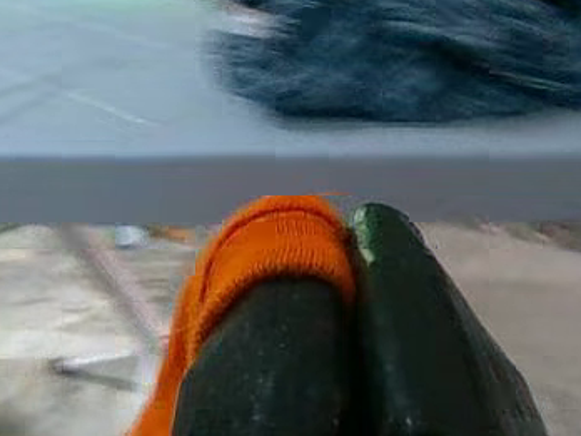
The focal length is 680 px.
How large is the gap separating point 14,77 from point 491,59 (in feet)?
1.011

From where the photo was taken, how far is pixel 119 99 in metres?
0.415

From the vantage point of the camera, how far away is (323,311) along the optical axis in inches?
2.59

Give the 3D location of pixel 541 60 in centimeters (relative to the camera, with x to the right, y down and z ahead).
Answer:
(14.0, -8.8, 38.0)

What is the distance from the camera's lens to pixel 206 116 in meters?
0.392

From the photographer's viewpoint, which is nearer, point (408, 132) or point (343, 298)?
point (343, 298)

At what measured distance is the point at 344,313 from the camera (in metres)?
0.068

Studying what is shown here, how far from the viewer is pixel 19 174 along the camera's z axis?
0.337 m

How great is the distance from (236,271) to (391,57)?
12.20 inches

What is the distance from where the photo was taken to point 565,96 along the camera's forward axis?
15.23 inches

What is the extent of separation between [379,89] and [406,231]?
286mm

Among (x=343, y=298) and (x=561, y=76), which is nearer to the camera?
(x=343, y=298)

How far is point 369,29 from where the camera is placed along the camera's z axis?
14.41 inches

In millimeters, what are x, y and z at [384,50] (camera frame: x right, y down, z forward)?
(50, -89, 361)

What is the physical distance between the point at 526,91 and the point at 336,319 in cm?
34.6

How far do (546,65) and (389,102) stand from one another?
96 mm

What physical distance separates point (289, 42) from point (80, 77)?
0.161m

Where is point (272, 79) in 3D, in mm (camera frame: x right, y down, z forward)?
(-10, -76, 372)

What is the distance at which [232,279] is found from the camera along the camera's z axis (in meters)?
0.069

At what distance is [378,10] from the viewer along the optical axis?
14.27 inches
